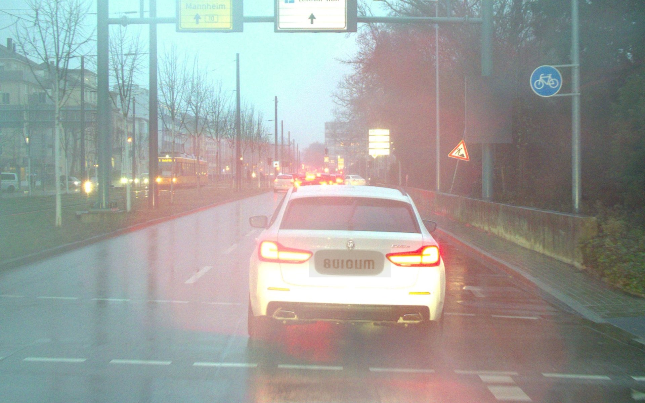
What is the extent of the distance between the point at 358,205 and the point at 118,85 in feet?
78.1

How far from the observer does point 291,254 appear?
31.7 feet

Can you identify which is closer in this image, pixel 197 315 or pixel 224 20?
pixel 197 315

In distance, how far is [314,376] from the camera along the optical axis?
961 cm

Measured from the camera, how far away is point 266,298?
9722 mm

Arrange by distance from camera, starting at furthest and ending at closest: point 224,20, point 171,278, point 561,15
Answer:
point 224,20 → point 561,15 → point 171,278

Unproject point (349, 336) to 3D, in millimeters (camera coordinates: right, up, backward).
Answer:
(242, -1163, -9712)

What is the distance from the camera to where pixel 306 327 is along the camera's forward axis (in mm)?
9664

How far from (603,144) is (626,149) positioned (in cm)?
439

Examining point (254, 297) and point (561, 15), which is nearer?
point (254, 297)

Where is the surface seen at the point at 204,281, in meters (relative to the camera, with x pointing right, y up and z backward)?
(-0.96, -0.70, -9.61)

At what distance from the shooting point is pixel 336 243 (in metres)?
9.72

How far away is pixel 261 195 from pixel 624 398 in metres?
3.35

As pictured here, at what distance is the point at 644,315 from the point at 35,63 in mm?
17563

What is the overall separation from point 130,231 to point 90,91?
359 centimetres

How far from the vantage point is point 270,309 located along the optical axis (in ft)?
31.8

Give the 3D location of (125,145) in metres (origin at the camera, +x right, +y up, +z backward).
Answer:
(-5.53, 1.46, -32.68)

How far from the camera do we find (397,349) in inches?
382

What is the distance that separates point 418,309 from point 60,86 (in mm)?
20036

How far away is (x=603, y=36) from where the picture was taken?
74.2 ft

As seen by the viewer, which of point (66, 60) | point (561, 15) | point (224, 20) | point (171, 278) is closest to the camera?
point (171, 278)

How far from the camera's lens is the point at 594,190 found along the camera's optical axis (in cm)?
2169

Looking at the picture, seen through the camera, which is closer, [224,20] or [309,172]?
[309,172]
